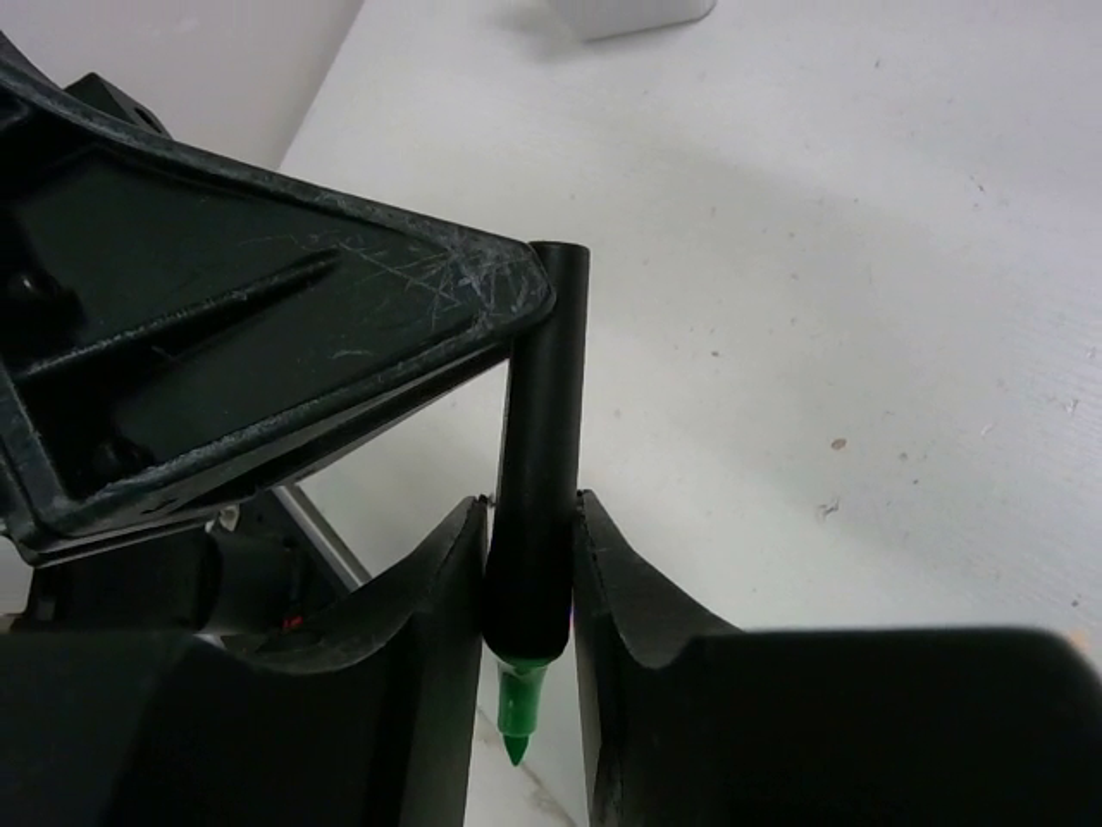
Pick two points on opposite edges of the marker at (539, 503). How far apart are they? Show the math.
Physical size ≈ 1.4 cm
Edges: (499, 501), (574, 505)
Apparent size = sqrt((574 - 499)^2 + (505 - 501)^2) = 75 px
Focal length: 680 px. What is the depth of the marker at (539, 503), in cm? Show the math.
Depth = focal length * physical size / apparent size = 680 * 1.4 / 75 = 12.7 cm
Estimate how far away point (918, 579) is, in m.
0.249
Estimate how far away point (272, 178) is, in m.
0.109
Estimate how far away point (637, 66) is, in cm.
38.2
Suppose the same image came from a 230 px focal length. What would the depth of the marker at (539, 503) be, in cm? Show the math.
Depth = focal length * physical size / apparent size = 230 * 1.4 / 75 = 4.3 cm
